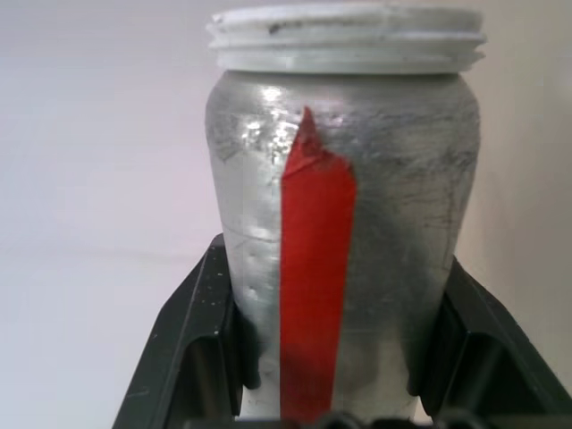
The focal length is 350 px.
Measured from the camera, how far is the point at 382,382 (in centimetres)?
6.7

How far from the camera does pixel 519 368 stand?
0.056m

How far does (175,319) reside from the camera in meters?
0.062

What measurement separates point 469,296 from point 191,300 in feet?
0.171

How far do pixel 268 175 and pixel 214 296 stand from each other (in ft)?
0.084

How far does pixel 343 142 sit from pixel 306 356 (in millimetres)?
38

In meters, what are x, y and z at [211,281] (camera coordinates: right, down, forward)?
(-0.014, 0.013, 0.068)

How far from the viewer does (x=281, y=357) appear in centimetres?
6.4

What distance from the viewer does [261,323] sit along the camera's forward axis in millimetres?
63

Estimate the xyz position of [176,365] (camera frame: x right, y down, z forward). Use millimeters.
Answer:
(-17, 24, 55)

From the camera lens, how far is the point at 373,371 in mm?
65

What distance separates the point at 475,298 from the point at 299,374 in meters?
0.036

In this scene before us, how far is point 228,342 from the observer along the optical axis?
0.061 meters

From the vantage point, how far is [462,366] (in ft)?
0.203

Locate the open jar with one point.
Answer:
(344, 223)
